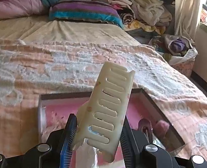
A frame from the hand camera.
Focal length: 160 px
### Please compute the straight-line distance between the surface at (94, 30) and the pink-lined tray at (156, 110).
0.792 m.

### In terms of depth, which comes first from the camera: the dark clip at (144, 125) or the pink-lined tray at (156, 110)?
The dark clip.

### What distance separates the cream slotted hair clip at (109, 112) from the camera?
0.099 m.

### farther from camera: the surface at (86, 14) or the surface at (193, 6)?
The surface at (193, 6).

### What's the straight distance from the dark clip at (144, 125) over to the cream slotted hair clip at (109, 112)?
0.285 m.

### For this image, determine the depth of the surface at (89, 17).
1.157 m.

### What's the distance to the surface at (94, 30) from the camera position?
1.035 m.

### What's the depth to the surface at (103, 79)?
0.113 m.

